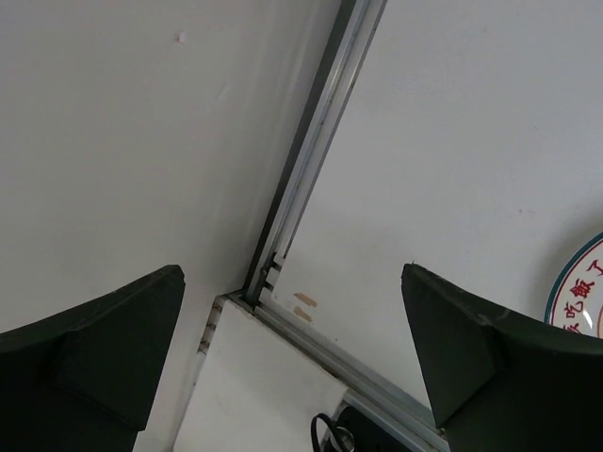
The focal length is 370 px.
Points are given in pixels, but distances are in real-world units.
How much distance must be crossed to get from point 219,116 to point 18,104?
178 millimetres

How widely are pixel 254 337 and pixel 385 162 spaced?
0.270 meters

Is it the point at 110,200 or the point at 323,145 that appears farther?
the point at 323,145

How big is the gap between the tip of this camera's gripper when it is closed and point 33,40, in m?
0.219

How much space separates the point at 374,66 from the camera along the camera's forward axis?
38.3 centimetres

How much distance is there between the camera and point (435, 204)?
0.355 meters

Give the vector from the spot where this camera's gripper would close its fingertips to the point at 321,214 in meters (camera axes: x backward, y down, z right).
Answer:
(-0.272, -0.036, 0.026)

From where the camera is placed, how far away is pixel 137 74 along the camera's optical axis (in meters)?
0.286

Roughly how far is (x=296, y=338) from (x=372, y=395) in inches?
4.27

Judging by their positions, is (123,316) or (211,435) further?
(211,435)

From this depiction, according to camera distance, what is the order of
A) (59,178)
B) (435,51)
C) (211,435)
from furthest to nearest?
1. (211,435)
2. (435,51)
3. (59,178)

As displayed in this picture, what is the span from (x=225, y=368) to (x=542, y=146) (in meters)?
0.444

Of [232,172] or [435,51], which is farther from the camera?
[232,172]

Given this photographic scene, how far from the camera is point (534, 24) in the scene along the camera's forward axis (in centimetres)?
30.9

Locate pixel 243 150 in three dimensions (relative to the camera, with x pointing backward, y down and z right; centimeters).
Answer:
(-43.0, -9.5, -7.1)

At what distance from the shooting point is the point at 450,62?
13.57 inches

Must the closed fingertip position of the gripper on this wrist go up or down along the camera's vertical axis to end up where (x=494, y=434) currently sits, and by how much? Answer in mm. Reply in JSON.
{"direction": "down", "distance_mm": 27}

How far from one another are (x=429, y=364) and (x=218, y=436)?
490 millimetres

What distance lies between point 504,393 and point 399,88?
35.1 centimetres

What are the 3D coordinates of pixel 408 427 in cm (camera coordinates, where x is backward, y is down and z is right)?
(-38.1, 20.4, 10.9)

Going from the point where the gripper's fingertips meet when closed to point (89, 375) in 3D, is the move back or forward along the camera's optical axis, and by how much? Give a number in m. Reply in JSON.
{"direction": "back", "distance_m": 0.065}

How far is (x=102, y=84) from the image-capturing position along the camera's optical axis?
26.7 cm

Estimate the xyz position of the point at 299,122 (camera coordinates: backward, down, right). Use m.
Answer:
(-0.478, -0.141, -0.007)

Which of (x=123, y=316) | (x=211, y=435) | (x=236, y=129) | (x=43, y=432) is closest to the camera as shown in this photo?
(x=43, y=432)

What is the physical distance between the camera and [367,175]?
39.0 cm

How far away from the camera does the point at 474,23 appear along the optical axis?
33.3 cm

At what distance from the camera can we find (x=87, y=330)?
0.276ft
